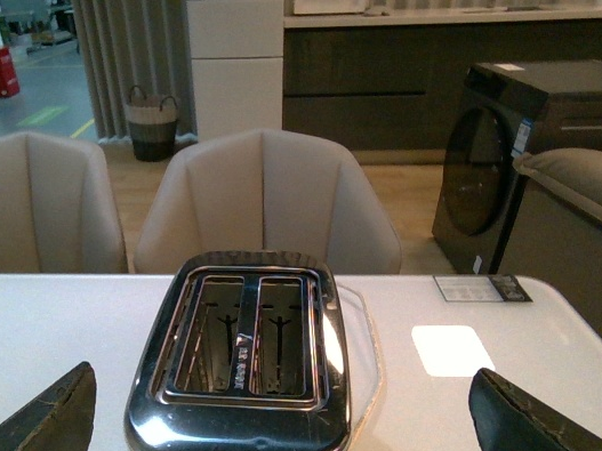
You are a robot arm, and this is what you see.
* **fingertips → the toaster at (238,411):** 20.5cm
